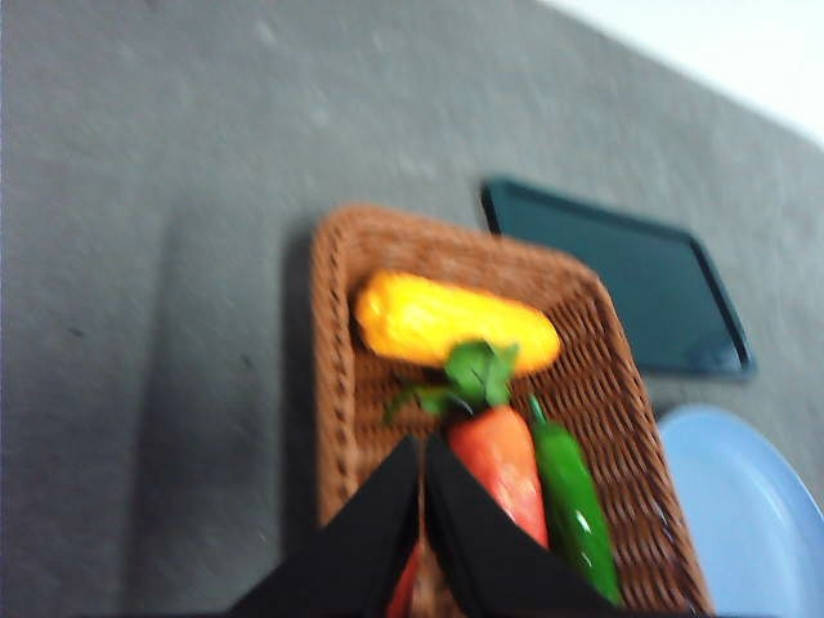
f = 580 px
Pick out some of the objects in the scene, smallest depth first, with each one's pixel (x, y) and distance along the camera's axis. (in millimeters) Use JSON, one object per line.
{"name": "yellow corn", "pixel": [407, 317], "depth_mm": 288}
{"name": "green chili pepper", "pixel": [577, 524], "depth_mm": 299}
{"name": "brown wicker basket", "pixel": [595, 388], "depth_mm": 351}
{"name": "blue plate", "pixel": [757, 531], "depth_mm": 423}

